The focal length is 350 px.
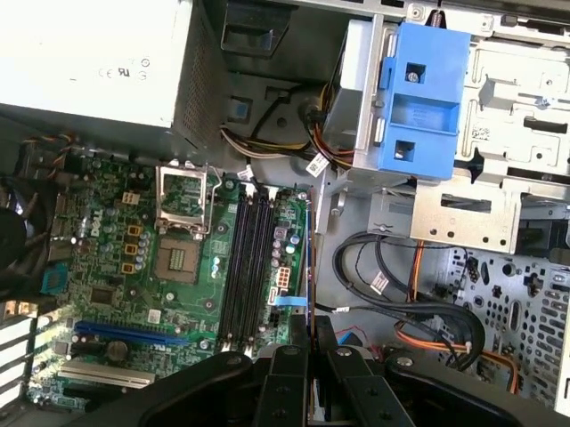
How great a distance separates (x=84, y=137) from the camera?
0.922 feet

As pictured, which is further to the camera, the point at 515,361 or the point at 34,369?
the point at 34,369

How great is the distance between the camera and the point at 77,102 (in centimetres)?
20.1

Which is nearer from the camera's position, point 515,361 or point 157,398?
point 157,398

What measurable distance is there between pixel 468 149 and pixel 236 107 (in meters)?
0.229

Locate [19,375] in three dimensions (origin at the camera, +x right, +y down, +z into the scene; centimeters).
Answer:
(-25.3, 15.0, 33.1)

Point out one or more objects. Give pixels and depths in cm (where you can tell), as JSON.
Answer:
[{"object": "ram", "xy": [310, 267]}, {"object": "blue drive bracket", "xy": [422, 98], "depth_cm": 19.0}]

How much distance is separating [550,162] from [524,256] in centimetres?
7.9

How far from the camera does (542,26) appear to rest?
198mm

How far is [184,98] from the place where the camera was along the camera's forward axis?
0.704ft

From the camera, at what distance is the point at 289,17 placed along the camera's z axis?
8.00 inches

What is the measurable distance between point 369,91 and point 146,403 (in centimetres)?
17.7

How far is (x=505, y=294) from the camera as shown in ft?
0.862

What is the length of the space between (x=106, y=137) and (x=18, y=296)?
0.458 ft

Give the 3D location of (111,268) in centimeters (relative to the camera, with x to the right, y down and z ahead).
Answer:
(-16.9, 4.9, 33.9)

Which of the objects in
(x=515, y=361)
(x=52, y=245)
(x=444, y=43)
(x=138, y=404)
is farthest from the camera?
(x=52, y=245)

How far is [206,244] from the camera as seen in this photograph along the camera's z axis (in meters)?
0.340

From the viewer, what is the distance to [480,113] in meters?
0.199
